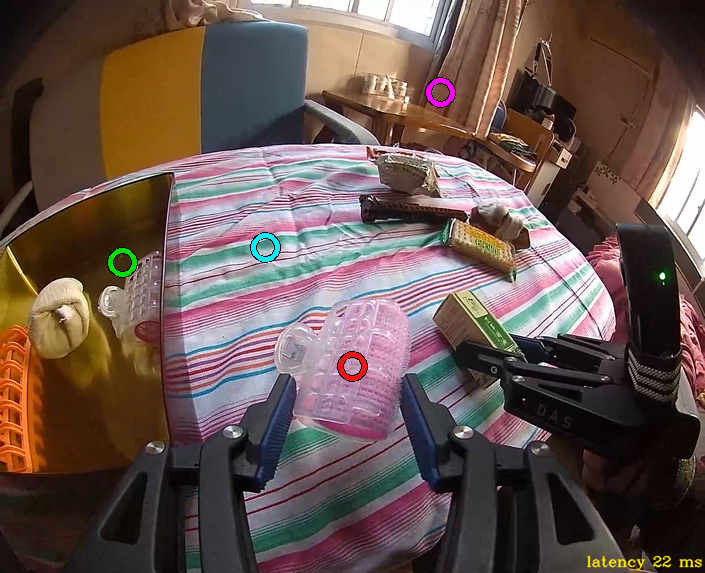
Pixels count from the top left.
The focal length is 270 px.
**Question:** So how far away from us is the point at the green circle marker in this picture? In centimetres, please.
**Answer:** It's about 19.6 cm away.

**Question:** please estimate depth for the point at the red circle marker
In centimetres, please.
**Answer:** Estimated at 11.4 cm.

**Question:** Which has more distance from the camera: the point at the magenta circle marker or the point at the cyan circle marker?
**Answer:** The point at the magenta circle marker is further away.

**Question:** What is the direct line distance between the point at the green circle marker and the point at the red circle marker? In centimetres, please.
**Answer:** Around 24.8 cm.

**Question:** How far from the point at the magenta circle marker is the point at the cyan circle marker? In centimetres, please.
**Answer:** 152.1 cm

